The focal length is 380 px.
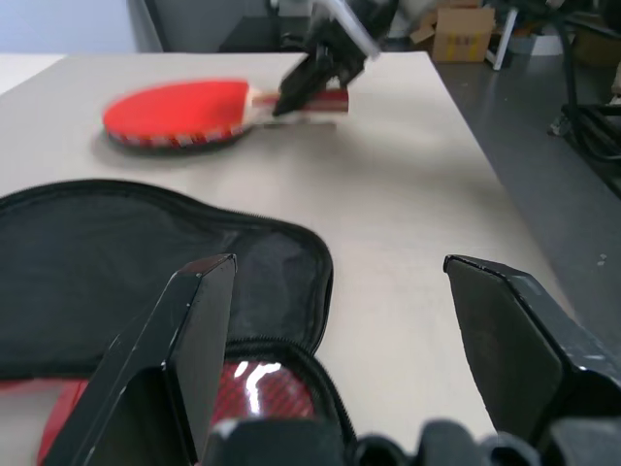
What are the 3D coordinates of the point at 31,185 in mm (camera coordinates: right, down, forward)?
(-257, -47, 348)

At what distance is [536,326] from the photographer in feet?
0.213

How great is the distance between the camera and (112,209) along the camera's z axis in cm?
30.7

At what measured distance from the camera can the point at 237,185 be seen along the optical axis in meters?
0.334

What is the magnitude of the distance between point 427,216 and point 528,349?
9.41 inches

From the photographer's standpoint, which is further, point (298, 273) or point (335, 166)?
point (335, 166)

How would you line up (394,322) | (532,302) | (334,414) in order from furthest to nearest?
(394,322), (334,414), (532,302)

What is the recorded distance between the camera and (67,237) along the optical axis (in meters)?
0.283

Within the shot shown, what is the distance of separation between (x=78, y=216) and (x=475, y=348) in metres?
0.310

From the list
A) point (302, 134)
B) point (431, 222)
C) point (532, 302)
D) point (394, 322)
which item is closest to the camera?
point (532, 302)

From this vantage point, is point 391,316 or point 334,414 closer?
point 334,414

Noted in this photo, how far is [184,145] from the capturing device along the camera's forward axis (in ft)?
1.284

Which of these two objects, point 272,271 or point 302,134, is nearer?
point 272,271

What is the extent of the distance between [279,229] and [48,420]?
0.171 meters

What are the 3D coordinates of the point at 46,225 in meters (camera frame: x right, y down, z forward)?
(-0.204, -0.009, 0.292)

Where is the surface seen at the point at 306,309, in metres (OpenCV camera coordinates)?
(-0.002, 0.043, 0.227)

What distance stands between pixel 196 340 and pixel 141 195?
28.4 cm

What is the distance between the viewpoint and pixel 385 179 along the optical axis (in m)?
0.337

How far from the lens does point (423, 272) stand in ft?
0.825

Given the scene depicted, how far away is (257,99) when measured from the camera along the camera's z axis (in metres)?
0.403

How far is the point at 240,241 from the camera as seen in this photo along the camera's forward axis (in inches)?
10.77

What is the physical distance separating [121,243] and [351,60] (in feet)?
0.814

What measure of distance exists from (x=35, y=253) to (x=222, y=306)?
0.253 meters
